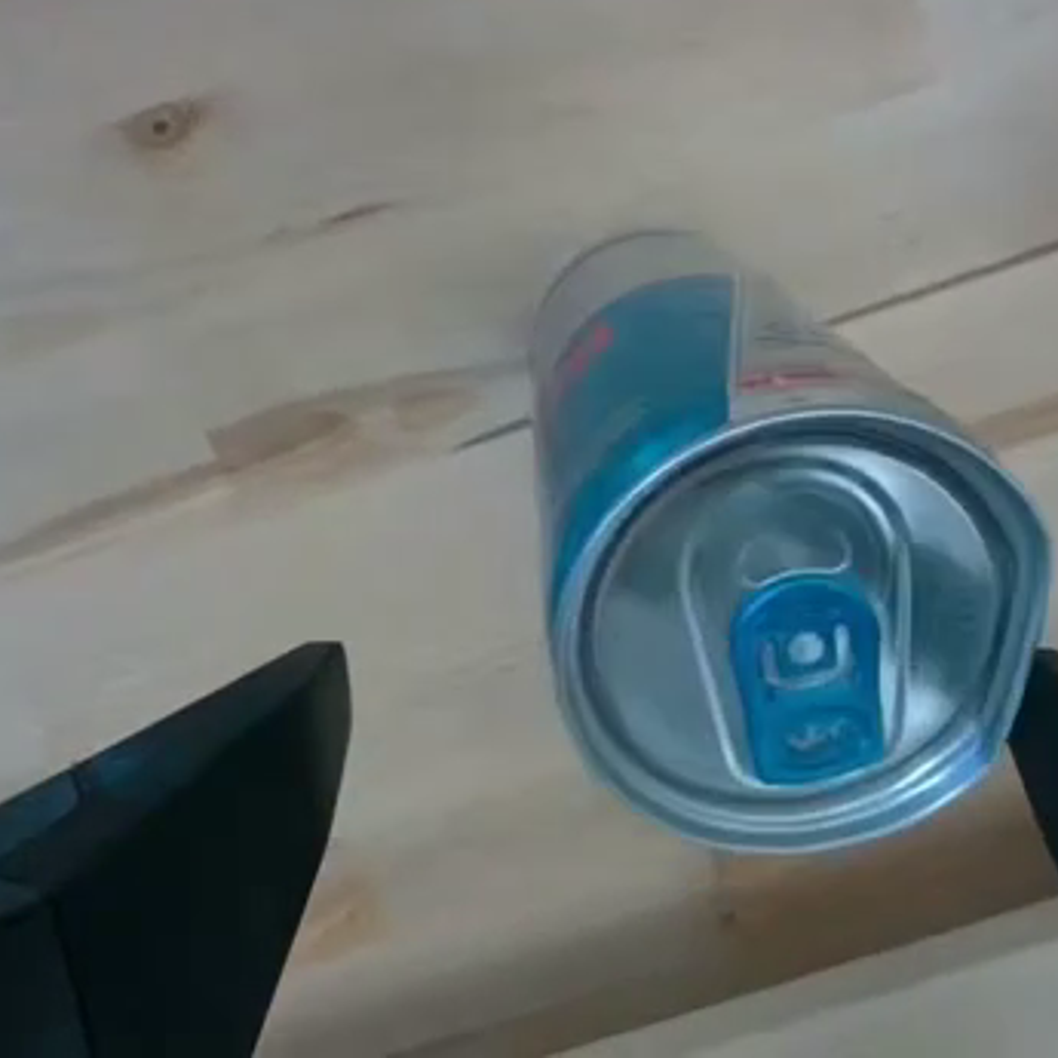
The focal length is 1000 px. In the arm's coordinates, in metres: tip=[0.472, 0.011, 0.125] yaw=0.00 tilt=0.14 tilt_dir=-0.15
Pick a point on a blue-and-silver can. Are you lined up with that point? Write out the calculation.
Blue-and-silver can: at (783, 617)
Going straight down, the gripper lands at: (683, 688)
Error right in the picture ≈ 0.007 m
Error up in the picture ≈ 0.013 m
Picture right, in the arm's axes = (cos(yaw), sin(yaw)) = (cos(0.00), sin(0.00)) = (1.000, 0.000)
Picture up, in the arm's axes = (-sin(yaw), cos(yaw)) = (0.000, 1.000)
Move = error right * picture right + error up * picture up = 0.007 * (1.000, 0.000) + 0.013 * (0.000, 1.000) = (0.007, 0.013) m
New position = tip + move = (0.472, 0.011) + (0.007, 0.013) = (0.479, 0.024) m
Length of the move = sqrt(0.007^2 + 0.013^2) = 0.015 m
Lined up (within 0.02 m)? 0.015 < 0.02, so yes
